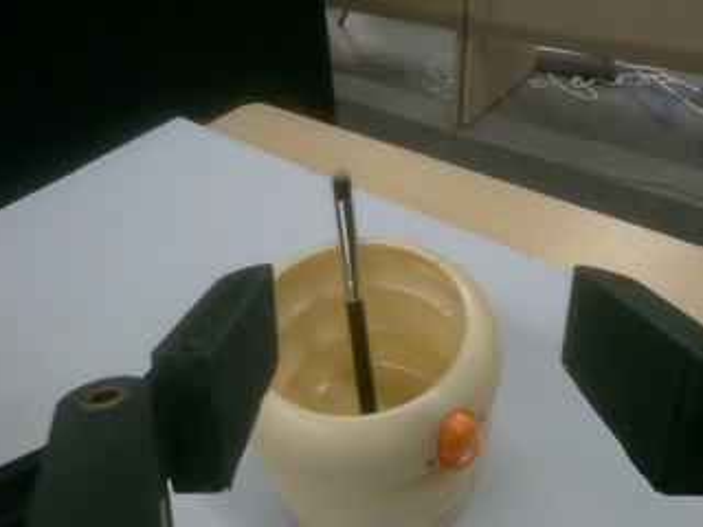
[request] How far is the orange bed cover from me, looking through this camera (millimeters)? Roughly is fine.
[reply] Not found
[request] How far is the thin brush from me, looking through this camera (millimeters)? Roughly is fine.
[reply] 193 mm
